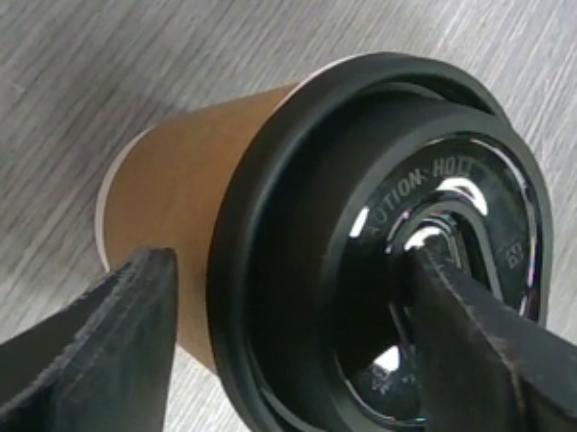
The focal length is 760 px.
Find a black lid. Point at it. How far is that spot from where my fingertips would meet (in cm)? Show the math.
Where the fingertips would meet: at (290, 265), depth ≈ 14.9 cm
Black lid: at (389, 158), depth ≈ 13.6 cm
Ahead = object depth - fingertip depth = 13.6 - 14.9 = -1.3 cm
Right of the fingertips ≈ 1.8 cm
Down from the fingertips ≈ -2.1 cm
Distance = sqrt(ahead^2 + right^2 + down^2) = sqrt((-1.3)^2 + 1.8^2 + (-2.1)^2) = 3.1 cm
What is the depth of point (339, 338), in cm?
13.6
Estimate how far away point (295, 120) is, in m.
0.139
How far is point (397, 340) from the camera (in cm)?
14.4
